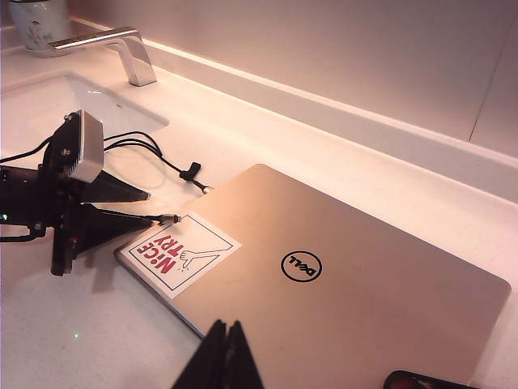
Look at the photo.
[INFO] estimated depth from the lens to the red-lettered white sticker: 38.1 cm
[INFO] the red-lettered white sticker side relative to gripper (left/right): left
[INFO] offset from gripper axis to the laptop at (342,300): 7.6 cm right / 17.3 cm down
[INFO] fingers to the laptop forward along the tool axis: 17.2 cm
